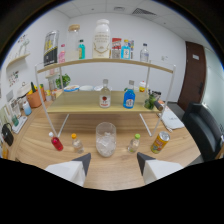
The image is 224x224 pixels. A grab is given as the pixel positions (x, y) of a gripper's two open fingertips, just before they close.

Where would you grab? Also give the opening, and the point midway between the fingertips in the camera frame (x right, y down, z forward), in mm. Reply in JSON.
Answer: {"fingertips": [[93, 135], [118, 135]], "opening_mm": 81, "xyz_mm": [-19, 74, 273]}

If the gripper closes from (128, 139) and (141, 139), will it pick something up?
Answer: Yes

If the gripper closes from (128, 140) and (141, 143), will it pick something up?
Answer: Yes

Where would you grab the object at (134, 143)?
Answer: [[128, 140], [142, 142]]

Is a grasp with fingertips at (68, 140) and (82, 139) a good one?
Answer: Yes

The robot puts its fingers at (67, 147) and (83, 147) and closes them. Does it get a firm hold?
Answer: No

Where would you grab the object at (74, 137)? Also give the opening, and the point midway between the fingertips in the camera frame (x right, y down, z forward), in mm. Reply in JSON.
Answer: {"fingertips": [[71, 141], [80, 140]], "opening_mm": 38, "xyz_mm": [-134, 104, 291]}

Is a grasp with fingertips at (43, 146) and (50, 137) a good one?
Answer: No

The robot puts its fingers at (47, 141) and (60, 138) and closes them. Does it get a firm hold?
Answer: Yes

